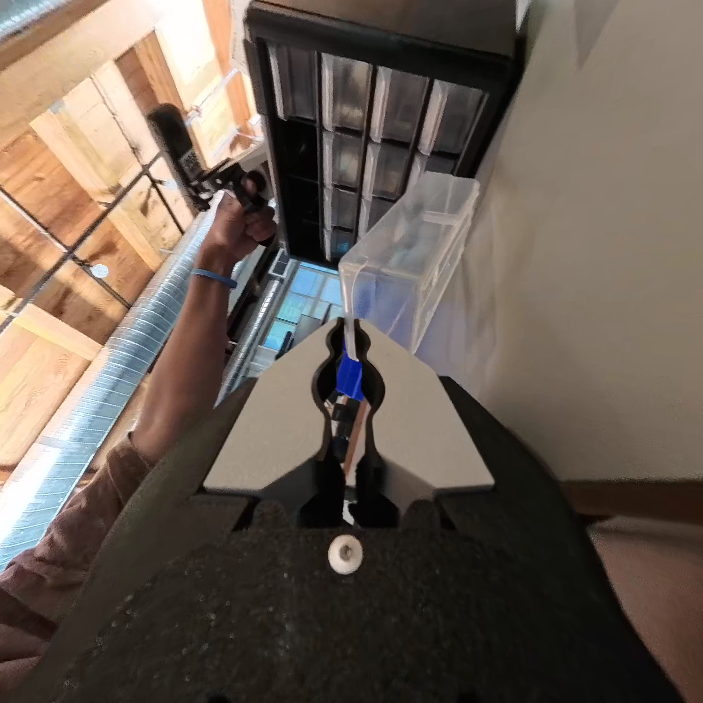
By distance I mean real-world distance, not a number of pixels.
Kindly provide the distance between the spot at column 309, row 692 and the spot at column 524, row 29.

Roughly 40.7cm

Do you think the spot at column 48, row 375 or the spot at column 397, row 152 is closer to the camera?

The spot at column 397, row 152

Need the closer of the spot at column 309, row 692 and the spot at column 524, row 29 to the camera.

The spot at column 309, row 692

